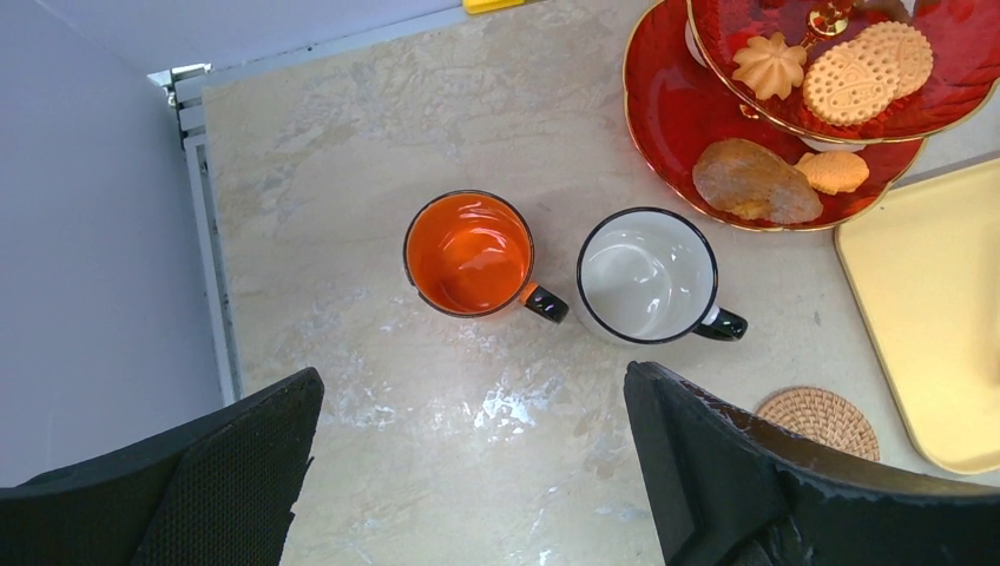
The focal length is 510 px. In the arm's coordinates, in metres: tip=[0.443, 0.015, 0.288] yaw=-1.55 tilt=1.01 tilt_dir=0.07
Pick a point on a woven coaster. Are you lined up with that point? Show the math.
Woven coaster: pixel (810, 412)
Where the gripper would land, going straight down: (520, 377)
Error right in the image ≈ 0.227 m
Error up in the image ≈ -0.027 m
Image right, in the arm's axes = (cos(yaw), sin(yaw)) = (cos(-1.55), sin(-1.55)) = (0.021, -1.000)
Image up, in the arm's axes = (-sin(yaw), cos(yaw)) = (1.000, 0.021)
Move = error right · image right + error up · image up = 0.227 · (0.021, -1.000) + (-0.027) · (1.000, 0.021) = (-0.022, -0.228) m
Target = tip + move = (0.443, 0.015) + (-0.022, -0.228) = (0.421, -0.213) m
Distance to move = √((-0.022)² + (-0.228)²) = 0.229 m
Lined up (within 0.02 m)? 0.229 ≥ 0.02, so no
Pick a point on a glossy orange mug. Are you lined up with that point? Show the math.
Glossy orange mug: pixel (469, 247)
Where the gripper would land, going straight down: (520, 377)
Error right in the image ≈ -0.042 m
Error up in the image ≈ 0.108 m
Image right, in the arm's axes = (cos(yaw), sin(yaw)) = (cos(-1.55), sin(-1.55)) = (0.021, -1.000)
Image up, in the arm's axes = (-sin(yaw), cos(yaw)) = (1.000, 0.021)
Move = error right · image right + error up · image up = -0.042 · (0.021, -1.000) + 0.108 · (1.000, 0.021) = (0.107, 0.044) m
Target = tip + move = (0.443, 0.015) + (0.107, 0.044) = (0.550, 0.059) m
Distance to move = √(0.107² + 0.044²) = 0.116 m
Lined up (within 0.02 m)? 0.116 ≥ 0.02, so no
